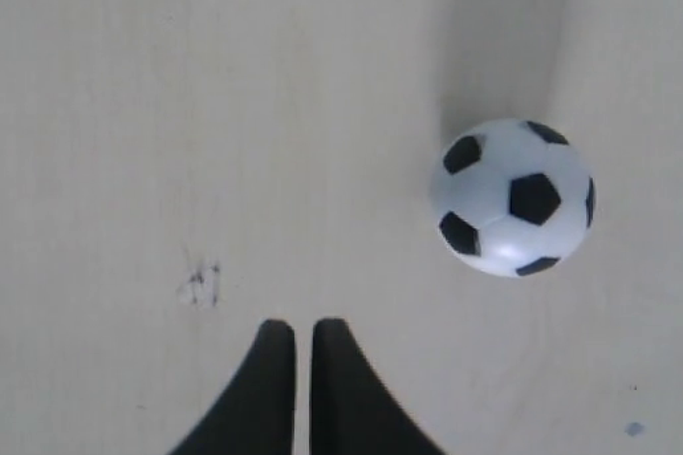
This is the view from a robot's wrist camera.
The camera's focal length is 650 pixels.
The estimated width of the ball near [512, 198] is 33 mm.
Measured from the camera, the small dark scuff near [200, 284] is 169 mm away.
